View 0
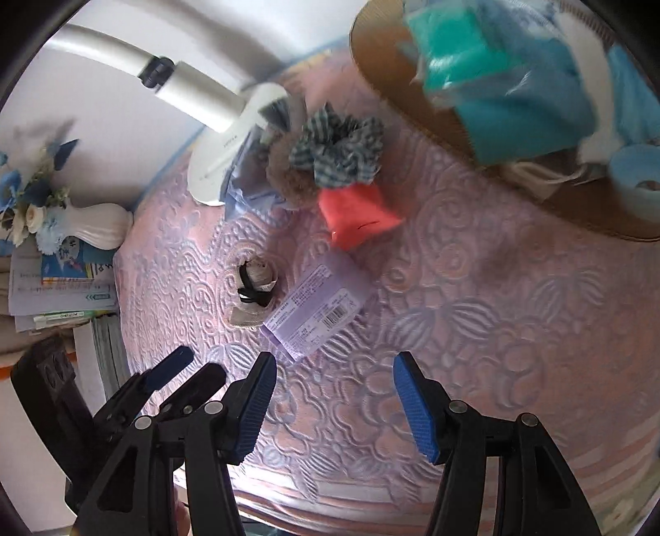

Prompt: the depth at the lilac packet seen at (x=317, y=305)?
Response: 165 millimeters

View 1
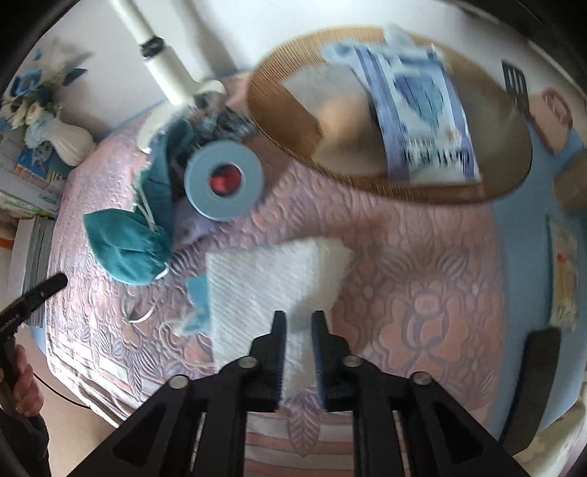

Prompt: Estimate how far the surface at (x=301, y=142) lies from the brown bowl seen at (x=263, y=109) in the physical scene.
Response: 43 millimeters

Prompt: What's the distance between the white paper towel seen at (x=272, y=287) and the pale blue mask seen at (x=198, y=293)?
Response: 68 millimeters

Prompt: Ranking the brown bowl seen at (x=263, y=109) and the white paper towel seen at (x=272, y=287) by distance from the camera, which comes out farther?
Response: The brown bowl

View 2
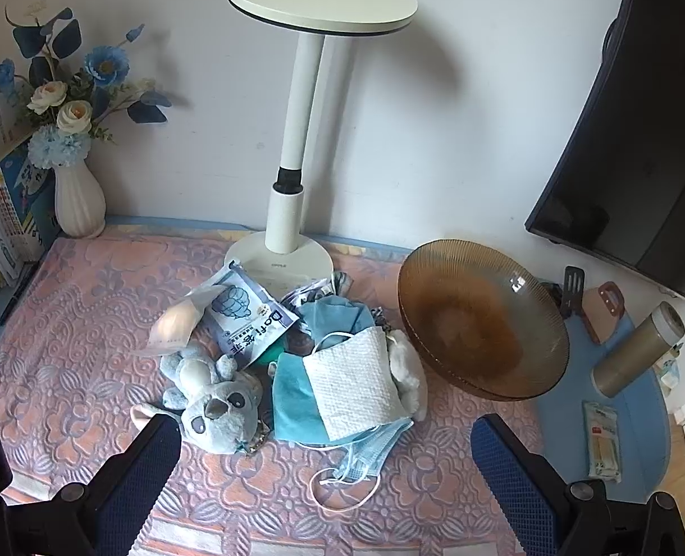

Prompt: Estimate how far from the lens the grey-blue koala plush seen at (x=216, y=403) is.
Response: 288 millimeters

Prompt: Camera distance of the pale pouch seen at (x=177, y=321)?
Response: 349 millimeters

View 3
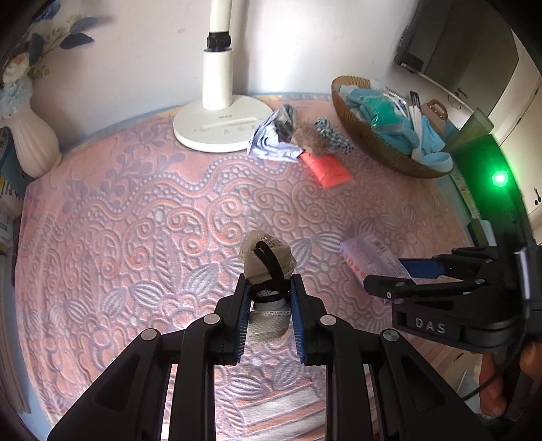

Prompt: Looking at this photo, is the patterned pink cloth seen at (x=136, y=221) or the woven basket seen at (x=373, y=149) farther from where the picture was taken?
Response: The woven basket

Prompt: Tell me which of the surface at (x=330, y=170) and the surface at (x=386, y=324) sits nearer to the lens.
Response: The surface at (x=386, y=324)

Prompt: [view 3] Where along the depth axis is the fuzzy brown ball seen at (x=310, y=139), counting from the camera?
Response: 225 millimeters

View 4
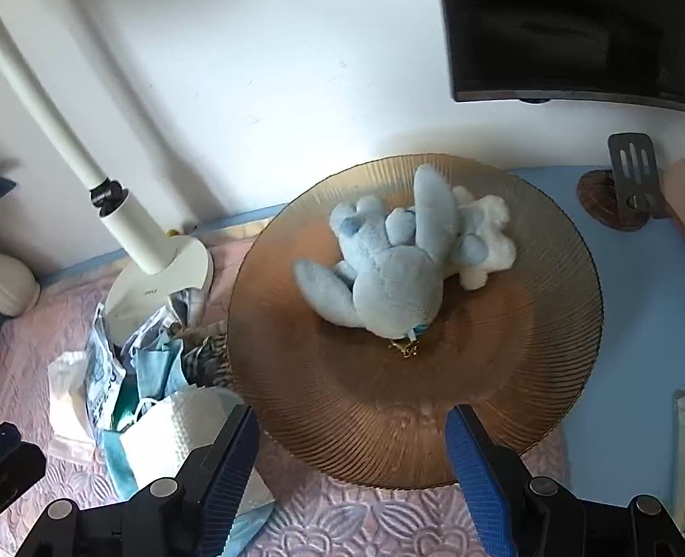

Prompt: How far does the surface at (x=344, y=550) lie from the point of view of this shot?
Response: 218 millimeters

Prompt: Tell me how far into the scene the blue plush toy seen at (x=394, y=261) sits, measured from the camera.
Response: 277 millimeters

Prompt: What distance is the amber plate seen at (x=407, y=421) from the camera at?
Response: 257 millimeters

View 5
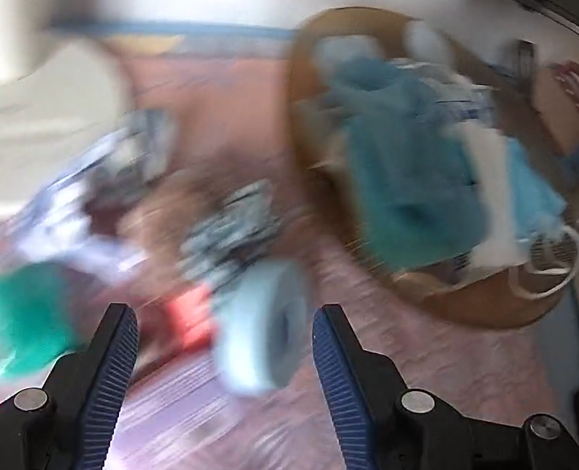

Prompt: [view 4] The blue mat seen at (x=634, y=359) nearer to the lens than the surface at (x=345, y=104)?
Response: Yes

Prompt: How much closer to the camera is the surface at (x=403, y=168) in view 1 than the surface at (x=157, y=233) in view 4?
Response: 236 millimeters

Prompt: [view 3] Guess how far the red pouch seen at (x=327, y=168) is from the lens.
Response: 246 millimeters

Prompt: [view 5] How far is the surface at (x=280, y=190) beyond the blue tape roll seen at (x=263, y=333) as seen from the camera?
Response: 101 millimeters

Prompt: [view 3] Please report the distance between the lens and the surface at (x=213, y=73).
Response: 232 millimeters

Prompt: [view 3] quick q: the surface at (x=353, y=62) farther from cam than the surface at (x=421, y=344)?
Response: Yes

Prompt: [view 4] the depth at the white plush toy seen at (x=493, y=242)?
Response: 283 millimeters

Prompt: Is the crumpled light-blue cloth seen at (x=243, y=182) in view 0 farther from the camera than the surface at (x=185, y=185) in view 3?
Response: No

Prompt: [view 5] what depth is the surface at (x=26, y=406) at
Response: 68 millimeters

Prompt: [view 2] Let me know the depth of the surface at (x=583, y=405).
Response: 440 millimeters

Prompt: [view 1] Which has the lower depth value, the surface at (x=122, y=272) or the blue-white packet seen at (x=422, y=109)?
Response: The blue-white packet seen at (x=422, y=109)

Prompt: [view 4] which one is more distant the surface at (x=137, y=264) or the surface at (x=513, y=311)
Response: The surface at (x=137, y=264)

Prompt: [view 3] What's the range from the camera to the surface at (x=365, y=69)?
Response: 362 millimeters

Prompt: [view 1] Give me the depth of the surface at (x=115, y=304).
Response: 209 millimeters

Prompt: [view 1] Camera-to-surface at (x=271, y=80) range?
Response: 171 millimeters

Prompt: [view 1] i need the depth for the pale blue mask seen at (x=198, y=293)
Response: 162 millimeters

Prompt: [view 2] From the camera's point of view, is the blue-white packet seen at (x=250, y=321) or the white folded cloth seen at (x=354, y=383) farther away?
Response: The blue-white packet

